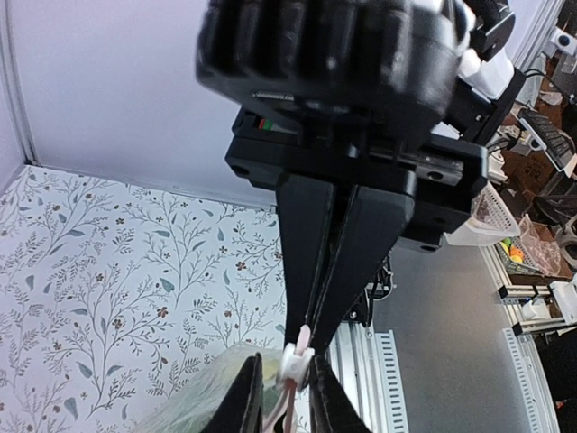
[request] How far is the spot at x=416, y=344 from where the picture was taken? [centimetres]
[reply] 50.3 cm.
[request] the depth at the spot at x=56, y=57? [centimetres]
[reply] 43.8 cm.
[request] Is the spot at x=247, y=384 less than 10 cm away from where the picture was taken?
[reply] Yes.
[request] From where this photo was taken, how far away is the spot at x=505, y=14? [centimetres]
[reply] 13.1 cm.
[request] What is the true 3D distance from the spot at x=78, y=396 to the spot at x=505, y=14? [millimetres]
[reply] 594 mm.
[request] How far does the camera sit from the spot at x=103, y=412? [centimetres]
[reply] 30.3 cm.
